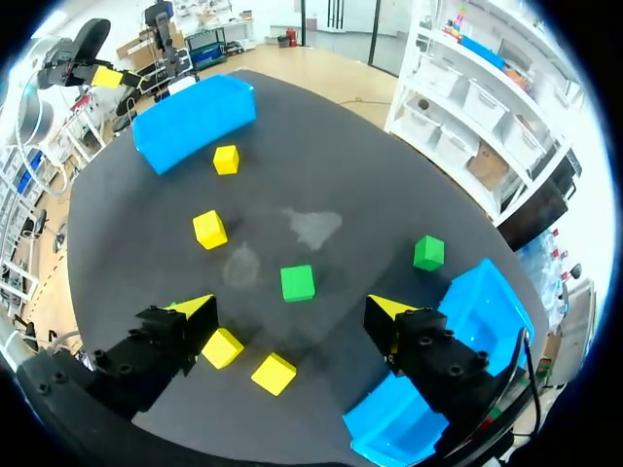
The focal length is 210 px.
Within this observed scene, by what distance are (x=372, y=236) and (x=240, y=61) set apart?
3.54 metres

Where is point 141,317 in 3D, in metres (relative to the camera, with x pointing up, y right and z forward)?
(-0.037, -0.063, 0.059)

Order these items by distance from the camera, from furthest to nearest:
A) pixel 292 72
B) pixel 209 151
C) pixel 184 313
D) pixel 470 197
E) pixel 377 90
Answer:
1. pixel 292 72
2. pixel 377 90
3. pixel 470 197
4. pixel 209 151
5. pixel 184 313

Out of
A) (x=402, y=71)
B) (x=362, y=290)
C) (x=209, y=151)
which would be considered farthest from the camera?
(x=402, y=71)

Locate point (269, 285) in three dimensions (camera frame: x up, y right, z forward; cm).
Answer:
(-6.5, -3.2, 21.8)

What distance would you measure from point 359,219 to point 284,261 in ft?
0.36

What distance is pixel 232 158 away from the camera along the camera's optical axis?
273 millimetres

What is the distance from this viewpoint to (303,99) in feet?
1.29

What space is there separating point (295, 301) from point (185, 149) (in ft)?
0.99

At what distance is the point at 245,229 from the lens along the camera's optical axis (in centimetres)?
25.1

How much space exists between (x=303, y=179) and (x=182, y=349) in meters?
0.26

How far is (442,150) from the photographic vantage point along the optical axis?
3.523ft

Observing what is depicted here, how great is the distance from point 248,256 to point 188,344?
168 mm

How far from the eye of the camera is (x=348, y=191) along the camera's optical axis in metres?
0.28

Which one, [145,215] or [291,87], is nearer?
[145,215]

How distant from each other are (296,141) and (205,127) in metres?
0.16

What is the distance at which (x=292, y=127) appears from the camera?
0.34 meters

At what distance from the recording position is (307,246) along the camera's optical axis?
240mm

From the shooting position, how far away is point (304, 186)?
28.0 centimetres

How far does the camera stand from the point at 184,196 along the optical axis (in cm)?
27.6

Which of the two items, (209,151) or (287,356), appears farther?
(209,151)

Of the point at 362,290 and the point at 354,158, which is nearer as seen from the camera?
the point at 362,290

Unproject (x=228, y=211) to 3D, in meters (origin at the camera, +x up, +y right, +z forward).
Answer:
(0.020, -0.093, 0.263)
